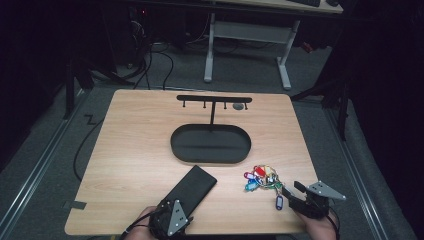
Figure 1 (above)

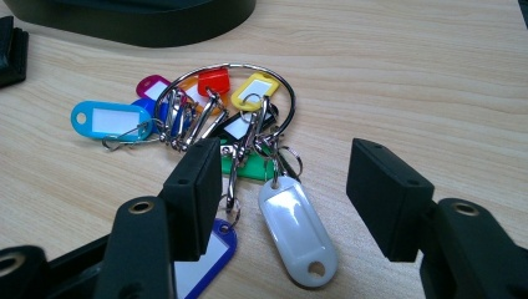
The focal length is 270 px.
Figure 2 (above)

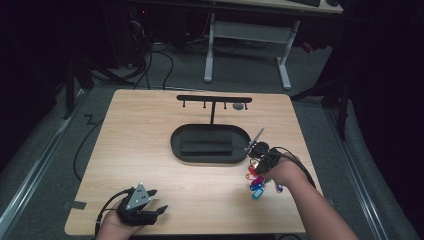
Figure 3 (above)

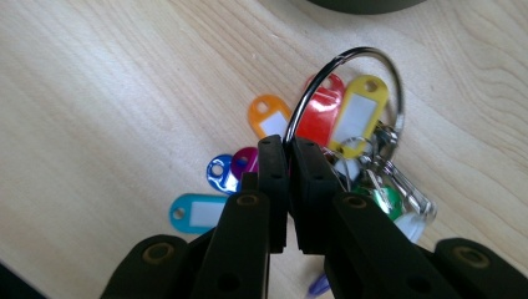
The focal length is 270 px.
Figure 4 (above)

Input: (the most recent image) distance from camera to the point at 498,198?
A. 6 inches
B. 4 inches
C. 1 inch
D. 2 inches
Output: A
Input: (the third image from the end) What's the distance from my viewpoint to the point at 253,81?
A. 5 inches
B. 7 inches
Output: B
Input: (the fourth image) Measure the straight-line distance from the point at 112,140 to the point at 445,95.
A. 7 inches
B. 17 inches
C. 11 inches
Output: A
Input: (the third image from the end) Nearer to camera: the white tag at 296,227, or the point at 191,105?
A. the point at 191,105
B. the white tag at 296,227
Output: B
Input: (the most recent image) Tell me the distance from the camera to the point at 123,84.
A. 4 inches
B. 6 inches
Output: B
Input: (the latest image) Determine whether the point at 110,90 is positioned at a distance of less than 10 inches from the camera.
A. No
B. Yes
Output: B
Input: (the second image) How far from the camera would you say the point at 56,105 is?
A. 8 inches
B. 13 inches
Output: A
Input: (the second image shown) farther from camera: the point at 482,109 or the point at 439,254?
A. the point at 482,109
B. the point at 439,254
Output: A
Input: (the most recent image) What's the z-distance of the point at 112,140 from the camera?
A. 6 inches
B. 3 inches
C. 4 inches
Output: A
